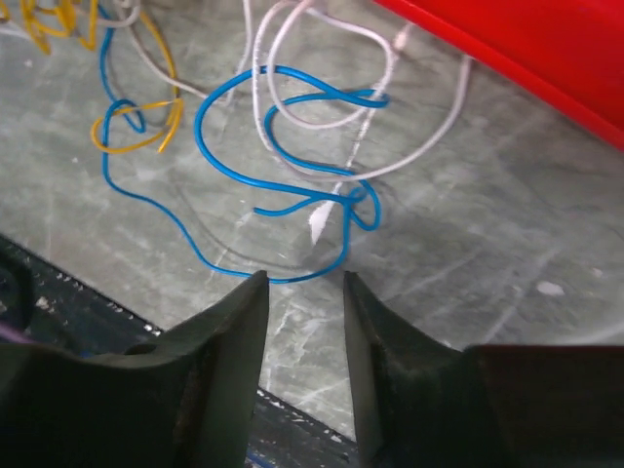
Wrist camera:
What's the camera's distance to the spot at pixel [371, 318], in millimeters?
95 millimeters
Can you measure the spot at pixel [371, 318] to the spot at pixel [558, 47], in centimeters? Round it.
7 centimeters
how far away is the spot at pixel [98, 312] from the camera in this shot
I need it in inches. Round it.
9 inches
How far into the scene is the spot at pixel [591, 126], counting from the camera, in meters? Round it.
0.08 meters
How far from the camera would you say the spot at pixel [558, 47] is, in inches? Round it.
3 inches
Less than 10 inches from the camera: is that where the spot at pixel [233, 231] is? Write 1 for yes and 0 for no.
1
